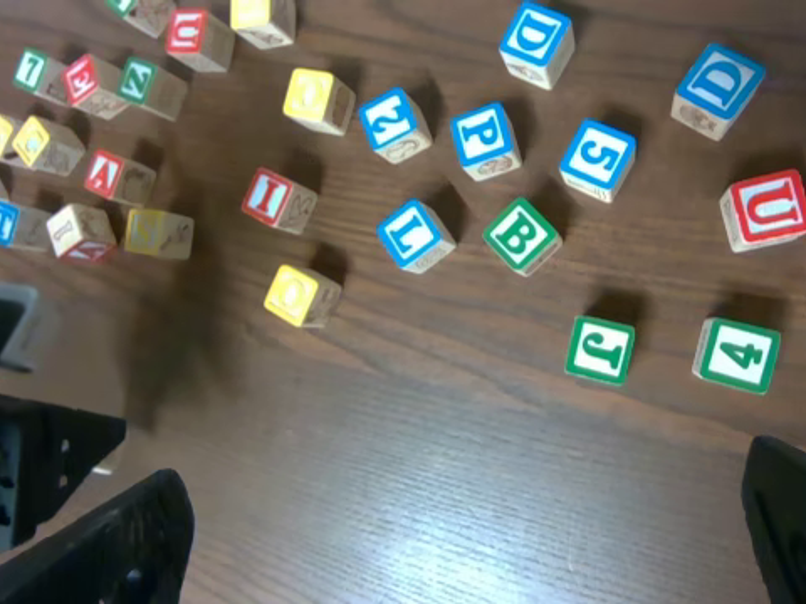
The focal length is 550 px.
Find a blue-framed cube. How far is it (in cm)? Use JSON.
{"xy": [719, 84], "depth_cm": 26.3}
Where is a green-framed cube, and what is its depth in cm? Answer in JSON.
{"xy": [605, 338], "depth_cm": 27.4}
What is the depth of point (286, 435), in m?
0.361
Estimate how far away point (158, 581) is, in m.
0.086
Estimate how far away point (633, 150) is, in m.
0.275
